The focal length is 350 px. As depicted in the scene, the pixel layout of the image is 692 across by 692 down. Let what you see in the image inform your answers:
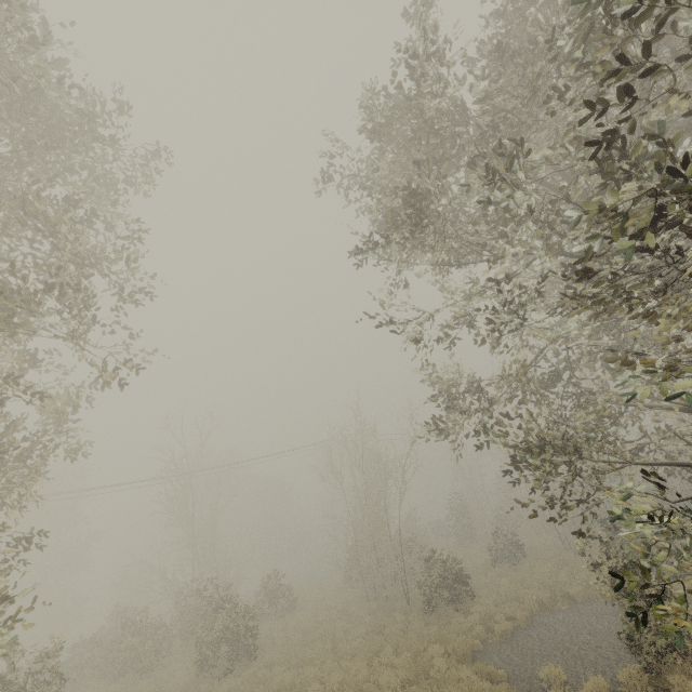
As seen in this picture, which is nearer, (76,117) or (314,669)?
(76,117)

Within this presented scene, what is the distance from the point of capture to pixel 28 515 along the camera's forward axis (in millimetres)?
33656

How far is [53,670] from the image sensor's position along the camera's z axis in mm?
9953

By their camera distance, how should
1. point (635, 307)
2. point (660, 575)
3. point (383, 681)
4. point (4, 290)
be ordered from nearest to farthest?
1. point (635, 307)
2. point (660, 575)
3. point (4, 290)
4. point (383, 681)

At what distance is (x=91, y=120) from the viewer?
7.63m

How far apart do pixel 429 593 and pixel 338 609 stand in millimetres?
7839

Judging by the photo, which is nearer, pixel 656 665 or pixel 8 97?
pixel 8 97

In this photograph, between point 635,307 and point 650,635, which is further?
point 650,635

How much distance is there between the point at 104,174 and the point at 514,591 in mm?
22001

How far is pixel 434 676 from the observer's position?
10.5 meters

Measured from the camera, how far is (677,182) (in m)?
3.10

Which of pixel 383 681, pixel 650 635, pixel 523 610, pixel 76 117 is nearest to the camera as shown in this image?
pixel 76 117

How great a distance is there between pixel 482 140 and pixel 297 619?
26534 millimetres

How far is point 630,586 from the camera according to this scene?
393 centimetres

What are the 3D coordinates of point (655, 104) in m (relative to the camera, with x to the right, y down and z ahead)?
(3.16, -2.46, 3.53)

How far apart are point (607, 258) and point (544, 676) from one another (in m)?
10.4

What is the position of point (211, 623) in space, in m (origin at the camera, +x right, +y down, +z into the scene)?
(-6.81, 14.04, 17.52)

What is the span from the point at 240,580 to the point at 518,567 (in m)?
19.4
